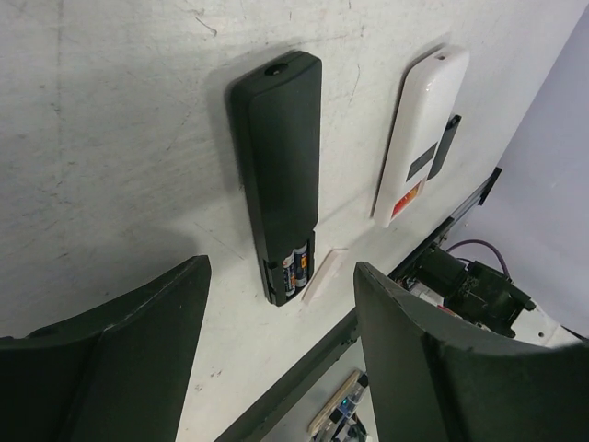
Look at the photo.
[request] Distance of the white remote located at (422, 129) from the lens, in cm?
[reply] 22.6 cm
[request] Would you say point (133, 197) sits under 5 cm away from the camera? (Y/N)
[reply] N
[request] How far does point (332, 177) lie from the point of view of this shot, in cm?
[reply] 21.0 cm
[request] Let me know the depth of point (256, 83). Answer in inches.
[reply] 4.6 in
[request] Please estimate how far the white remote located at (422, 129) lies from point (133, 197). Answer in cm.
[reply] 18.0 cm
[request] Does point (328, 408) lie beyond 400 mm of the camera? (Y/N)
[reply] Y
